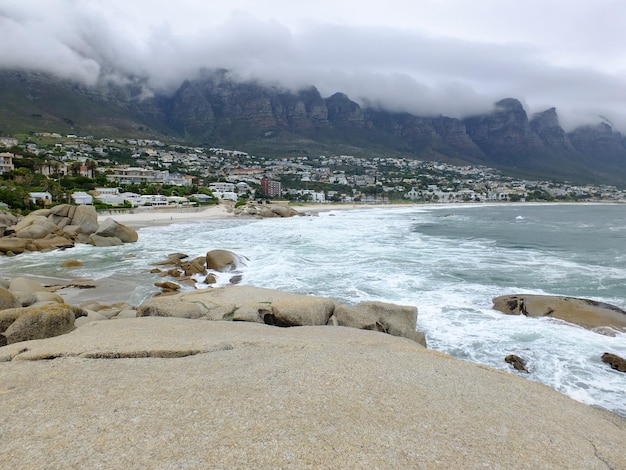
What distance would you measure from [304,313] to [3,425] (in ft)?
21.6

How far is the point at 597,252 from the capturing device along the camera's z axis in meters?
28.6

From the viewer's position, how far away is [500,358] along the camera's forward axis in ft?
32.0

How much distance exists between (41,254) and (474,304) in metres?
27.0

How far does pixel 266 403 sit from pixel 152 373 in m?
1.90

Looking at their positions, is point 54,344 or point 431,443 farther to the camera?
point 54,344

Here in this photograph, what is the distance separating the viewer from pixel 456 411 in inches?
180

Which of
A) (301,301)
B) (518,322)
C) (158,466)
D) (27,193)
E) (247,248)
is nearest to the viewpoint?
(158,466)

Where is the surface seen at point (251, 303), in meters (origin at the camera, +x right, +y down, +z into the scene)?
(-1.69, 1.88, 10.45)

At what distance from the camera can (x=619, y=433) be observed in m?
5.08

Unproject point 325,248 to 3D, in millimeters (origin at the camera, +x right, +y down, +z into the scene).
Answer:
(949, 1025, 28844)

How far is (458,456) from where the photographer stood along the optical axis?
3654 millimetres

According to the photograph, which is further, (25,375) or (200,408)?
(25,375)

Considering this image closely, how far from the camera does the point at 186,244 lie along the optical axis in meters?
30.6

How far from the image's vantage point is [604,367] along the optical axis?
9.29 metres

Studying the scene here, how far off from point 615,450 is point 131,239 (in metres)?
32.8

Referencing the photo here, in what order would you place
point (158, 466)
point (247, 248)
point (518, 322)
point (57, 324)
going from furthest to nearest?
point (247, 248), point (518, 322), point (57, 324), point (158, 466)

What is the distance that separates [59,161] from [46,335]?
88331 mm

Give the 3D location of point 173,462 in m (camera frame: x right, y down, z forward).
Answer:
(-1.21, 1.98, 3.30)

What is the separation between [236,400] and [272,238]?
3090 cm

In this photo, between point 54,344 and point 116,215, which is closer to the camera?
point 54,344

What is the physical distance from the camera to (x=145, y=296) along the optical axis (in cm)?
1578

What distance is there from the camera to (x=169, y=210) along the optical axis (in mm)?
62281
